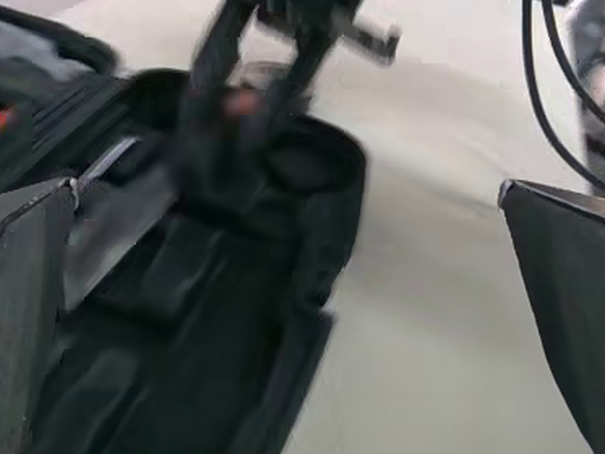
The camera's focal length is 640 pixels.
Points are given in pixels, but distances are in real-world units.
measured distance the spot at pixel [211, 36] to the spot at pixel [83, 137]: 7.3 cm
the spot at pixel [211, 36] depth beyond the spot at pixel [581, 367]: 18.4 cm
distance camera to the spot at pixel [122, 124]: 30.4 cm
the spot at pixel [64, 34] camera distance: 33.3 cm
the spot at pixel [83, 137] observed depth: 27.8 cm
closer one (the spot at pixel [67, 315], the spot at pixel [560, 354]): the spot at pixel [560, 354]
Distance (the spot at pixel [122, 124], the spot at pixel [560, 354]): 25.5 cm
